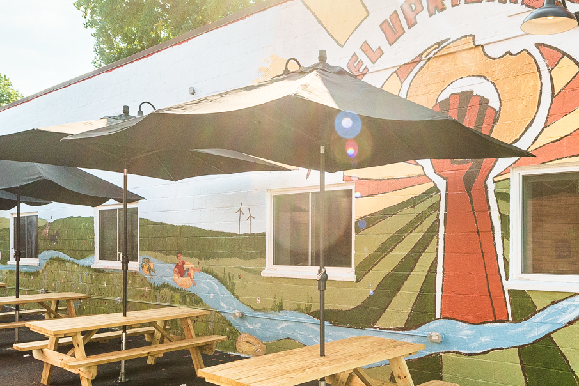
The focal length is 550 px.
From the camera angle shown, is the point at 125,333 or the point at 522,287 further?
the point at 125,333

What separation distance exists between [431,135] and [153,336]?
19.0 feet

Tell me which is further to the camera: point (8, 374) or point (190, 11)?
point (190, 11)

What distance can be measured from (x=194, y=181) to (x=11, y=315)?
583 centimetres

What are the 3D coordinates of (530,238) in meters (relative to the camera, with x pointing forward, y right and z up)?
(4.59, 2.13, -0.40)

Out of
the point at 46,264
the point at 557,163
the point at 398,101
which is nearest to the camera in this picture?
the point at 398,101

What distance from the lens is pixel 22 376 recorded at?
665cm

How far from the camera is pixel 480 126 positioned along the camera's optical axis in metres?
4.95

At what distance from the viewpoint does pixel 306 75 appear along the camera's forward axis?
3769mm

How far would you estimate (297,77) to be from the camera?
3854 millimetres

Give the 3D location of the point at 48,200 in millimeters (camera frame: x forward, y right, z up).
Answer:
(8587, -3397, -173)

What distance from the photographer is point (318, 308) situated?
614 cm

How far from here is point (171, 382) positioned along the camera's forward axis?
6236mm

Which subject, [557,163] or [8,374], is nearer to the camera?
[557,163]

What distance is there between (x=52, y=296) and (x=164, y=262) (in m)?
1.68

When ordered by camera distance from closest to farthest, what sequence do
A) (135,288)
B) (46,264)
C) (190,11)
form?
(135,288), (46,264), (190,11)

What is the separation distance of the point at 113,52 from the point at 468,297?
82.5 ft

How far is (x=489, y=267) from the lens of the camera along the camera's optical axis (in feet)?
15.4

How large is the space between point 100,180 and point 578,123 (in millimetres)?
6039

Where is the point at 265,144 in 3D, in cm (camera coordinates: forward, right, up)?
(482, -17, 38)

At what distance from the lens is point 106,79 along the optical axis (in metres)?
9.99

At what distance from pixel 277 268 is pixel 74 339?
2.35m

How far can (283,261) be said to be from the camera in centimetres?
691
